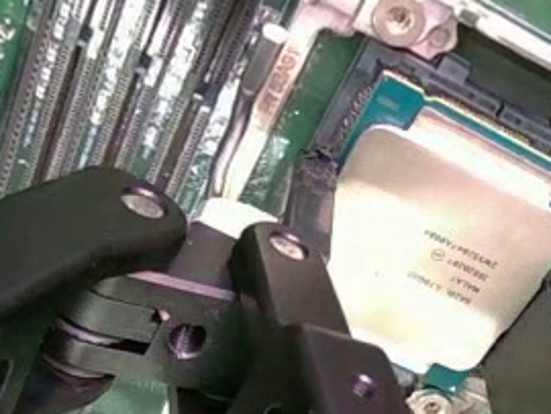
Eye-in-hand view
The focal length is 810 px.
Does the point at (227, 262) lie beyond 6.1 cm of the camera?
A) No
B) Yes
B) Yes
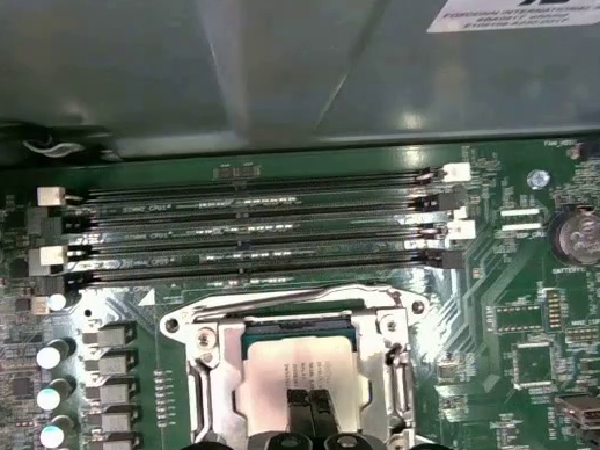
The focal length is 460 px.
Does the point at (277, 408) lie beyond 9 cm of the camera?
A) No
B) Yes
B) Yes
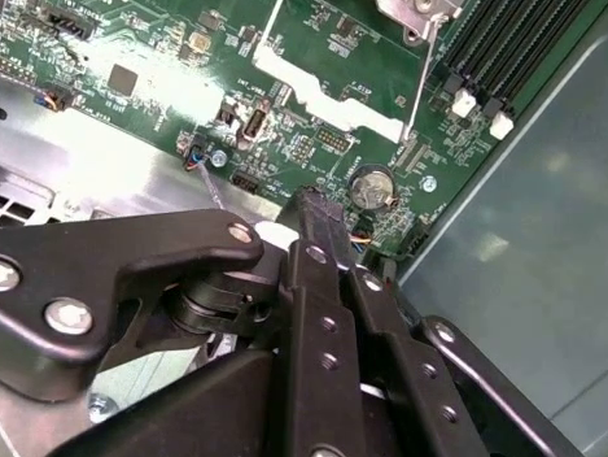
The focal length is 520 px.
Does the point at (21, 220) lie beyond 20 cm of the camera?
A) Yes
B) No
A) Yes
